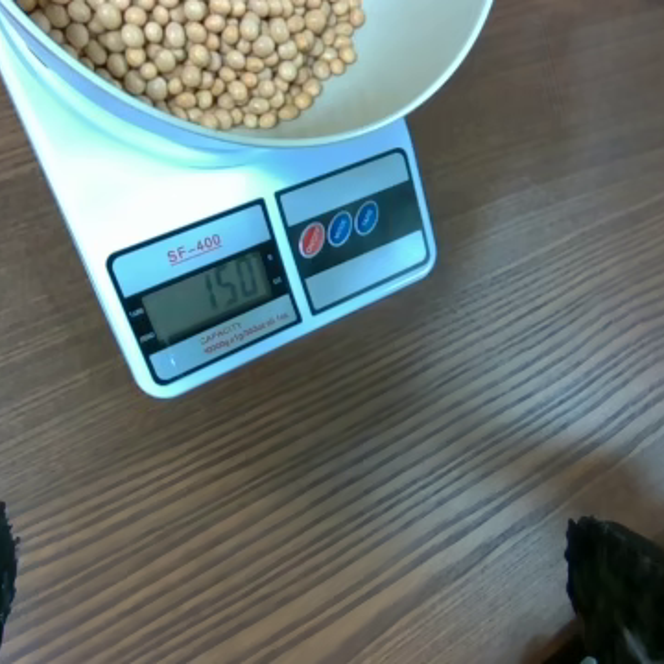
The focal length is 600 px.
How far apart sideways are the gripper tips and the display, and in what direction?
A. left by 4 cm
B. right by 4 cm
A
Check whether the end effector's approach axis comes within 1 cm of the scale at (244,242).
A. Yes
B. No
B
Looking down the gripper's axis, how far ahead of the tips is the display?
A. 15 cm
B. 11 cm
A
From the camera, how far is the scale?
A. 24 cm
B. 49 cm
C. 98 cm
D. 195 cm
A
